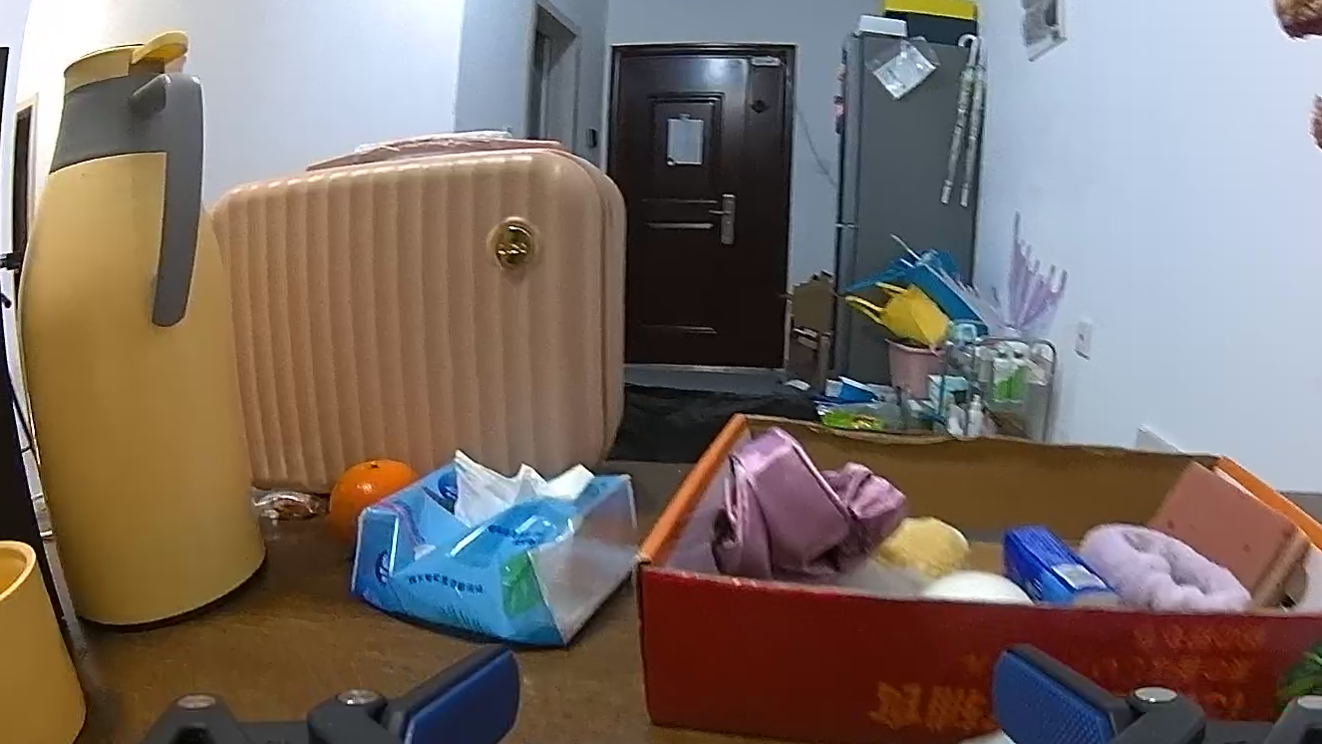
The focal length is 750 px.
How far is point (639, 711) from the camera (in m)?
0.29
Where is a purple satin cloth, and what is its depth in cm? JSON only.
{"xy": [793, 520], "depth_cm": 26.9}
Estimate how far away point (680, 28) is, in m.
4.12
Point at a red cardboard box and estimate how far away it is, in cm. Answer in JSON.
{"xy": [776, 659], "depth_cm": 26.2}
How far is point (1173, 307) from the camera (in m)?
1.30
